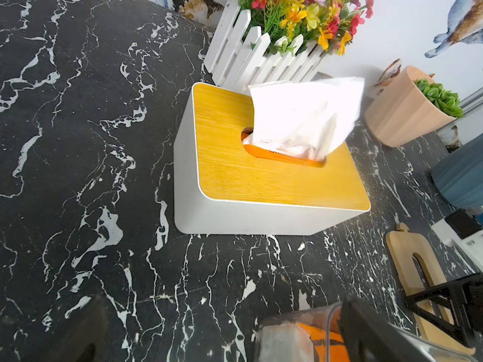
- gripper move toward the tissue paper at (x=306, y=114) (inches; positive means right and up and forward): [3.1, 1.1, 6.9]
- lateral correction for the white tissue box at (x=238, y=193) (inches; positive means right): 0.4
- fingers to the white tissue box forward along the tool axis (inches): 4.6
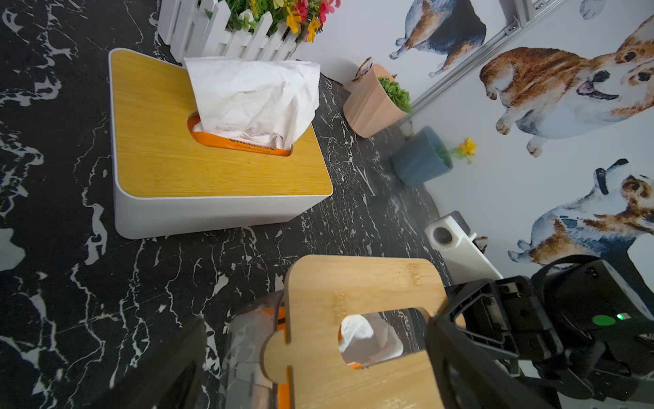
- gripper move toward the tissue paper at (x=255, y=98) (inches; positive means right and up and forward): [-2.3, 2.8, 6.3]
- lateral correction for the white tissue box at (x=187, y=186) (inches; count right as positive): -4.0
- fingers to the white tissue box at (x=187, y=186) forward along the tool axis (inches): 3.9
